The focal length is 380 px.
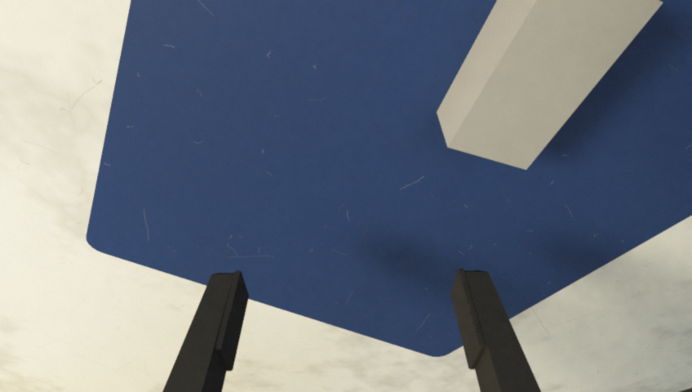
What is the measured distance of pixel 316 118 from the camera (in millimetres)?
130

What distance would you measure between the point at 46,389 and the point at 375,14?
1.246 feet

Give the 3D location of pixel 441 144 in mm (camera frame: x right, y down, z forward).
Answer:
(34, -19, 137)

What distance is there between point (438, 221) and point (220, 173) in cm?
9.3

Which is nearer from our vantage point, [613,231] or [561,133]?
[561,133]

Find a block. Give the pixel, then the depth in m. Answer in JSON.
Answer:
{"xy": [534, 73], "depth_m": 0.097}

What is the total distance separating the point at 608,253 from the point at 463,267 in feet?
0.21

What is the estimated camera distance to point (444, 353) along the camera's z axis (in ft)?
0.81

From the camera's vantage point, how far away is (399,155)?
14.0 centimetres

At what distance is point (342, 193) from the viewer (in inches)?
6.06

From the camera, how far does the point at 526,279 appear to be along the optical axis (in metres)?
0.19

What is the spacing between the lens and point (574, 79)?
3.85 inches

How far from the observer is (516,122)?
0.350 feet

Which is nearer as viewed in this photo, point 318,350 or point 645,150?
point 645,150

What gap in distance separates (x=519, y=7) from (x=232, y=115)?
92 mm

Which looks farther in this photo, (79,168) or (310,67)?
(79,168)

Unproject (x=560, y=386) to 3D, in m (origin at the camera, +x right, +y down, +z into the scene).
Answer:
(0.159, 0.142, 0.281)

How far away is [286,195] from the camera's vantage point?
15.5 cm
